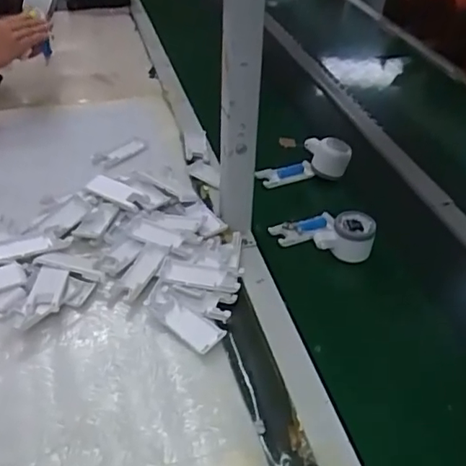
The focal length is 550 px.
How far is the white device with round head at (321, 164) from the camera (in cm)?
95.5
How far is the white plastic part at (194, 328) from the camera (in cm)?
65.9
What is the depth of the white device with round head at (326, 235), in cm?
81.6
